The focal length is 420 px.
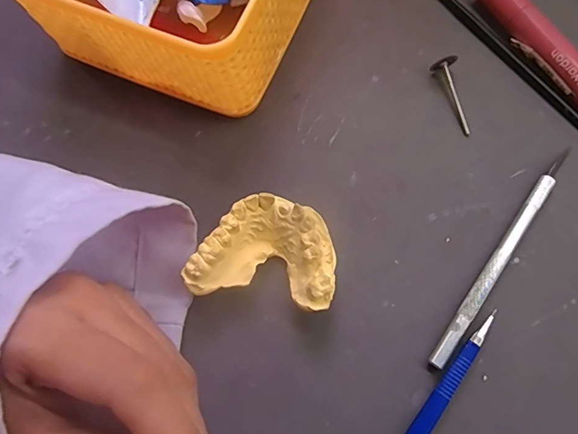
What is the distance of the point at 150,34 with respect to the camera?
7.73 inches

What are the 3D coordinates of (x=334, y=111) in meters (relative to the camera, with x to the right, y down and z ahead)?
(0.027, -0.060, 0.245)

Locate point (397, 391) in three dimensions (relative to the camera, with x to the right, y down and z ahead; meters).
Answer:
(0.054, 0.085, 0.203)

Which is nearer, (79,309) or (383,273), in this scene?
(79,309)

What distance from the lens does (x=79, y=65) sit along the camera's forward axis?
0.871 ft

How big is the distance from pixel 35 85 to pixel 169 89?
86 millimetres

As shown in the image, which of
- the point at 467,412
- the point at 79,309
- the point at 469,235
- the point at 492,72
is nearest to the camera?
the point at 79,309

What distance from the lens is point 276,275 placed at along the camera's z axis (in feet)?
0.725

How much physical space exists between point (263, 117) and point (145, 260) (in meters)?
0.102

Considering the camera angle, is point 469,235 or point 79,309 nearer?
point 79,309

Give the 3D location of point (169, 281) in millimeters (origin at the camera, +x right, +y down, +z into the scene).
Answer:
(-61, 33, 224)

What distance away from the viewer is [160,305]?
220 millimetres

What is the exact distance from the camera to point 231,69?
205mm

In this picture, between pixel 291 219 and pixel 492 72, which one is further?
pixel 492 72

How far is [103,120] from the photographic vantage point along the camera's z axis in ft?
0.844

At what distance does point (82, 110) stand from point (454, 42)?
0.730 ft

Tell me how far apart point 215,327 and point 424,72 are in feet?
0.607

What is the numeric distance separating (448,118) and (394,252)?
84 millimetres

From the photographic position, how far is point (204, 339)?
0.217m

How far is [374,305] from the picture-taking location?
0.215 m

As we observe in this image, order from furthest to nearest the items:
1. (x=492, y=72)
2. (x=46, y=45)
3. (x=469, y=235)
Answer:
(x=46, y=45)
(x=492, y=72)
(x=469, y=235)

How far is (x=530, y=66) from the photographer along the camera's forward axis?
0.238 metres

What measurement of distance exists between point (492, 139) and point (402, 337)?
0.393 feet
